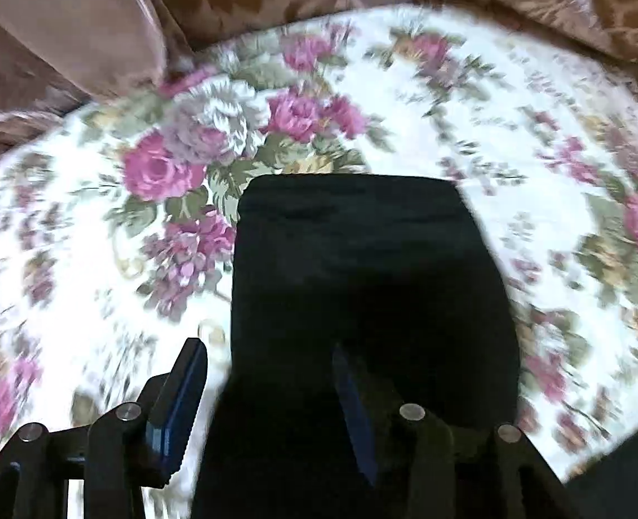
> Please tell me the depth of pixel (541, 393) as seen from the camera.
14.3 centimeters.
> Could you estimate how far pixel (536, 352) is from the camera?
15.1 centimeters.
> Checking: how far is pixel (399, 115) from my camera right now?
20.7 centimeters.
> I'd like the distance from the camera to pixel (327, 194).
18.4 centimeters.
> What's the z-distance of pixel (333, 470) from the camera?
12.8 centimeters.
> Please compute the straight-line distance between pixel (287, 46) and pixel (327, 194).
15.4 centimeters.
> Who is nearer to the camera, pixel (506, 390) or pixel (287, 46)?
Pixel (506, 390).
